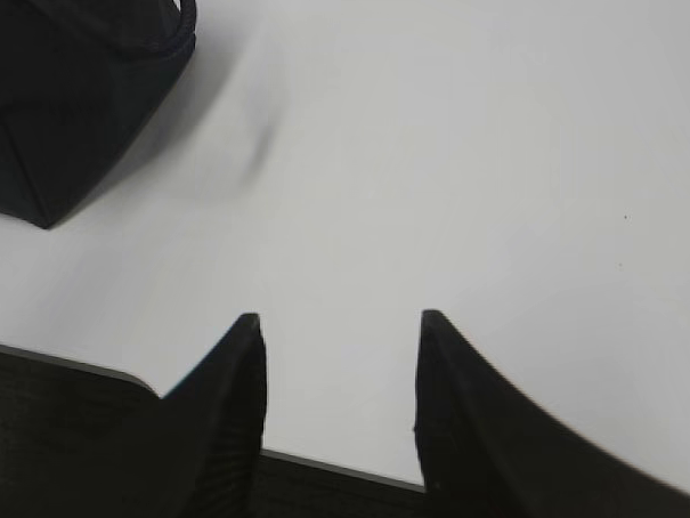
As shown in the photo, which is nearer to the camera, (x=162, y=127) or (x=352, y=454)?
(x=352, y=454)

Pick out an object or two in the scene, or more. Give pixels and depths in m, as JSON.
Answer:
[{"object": "lunch bag", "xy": [69, 82], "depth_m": 0.374}]

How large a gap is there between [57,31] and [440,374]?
36.3cm

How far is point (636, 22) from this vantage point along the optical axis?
55.2cm

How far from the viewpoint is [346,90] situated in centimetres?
49.3

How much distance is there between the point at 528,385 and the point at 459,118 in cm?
23.4

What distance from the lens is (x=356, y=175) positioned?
442 millimetres

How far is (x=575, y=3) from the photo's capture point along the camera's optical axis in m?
0.57

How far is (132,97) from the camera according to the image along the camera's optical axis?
434 mm

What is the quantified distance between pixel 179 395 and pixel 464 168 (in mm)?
393

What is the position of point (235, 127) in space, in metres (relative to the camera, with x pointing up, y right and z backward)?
(0.111, -0.092, -0.467)

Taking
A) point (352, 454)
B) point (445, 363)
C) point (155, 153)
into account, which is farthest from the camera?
point (155, 153)

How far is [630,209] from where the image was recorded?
428mm

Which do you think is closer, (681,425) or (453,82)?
(681,425)

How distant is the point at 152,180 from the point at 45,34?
12.5 cm

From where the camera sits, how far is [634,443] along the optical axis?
0.34m

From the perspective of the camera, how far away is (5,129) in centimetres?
33.9

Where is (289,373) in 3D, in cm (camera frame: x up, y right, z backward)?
(-7.2, -3.5, -35.6)
